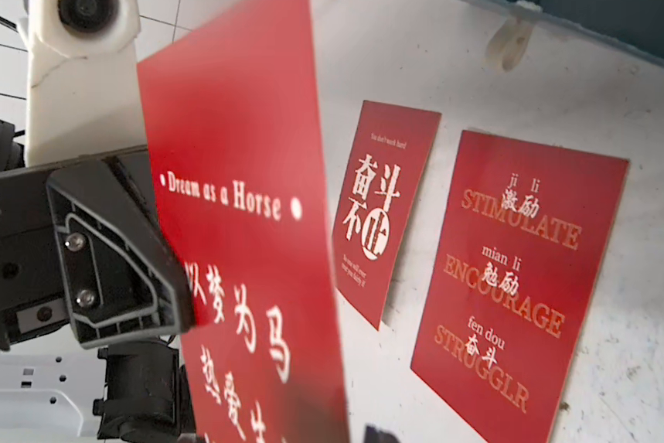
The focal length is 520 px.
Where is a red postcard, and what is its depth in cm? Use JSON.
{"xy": [533, 198], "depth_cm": 25.9}
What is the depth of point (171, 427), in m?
0.473
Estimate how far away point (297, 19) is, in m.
0.085
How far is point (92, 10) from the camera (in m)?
0.191
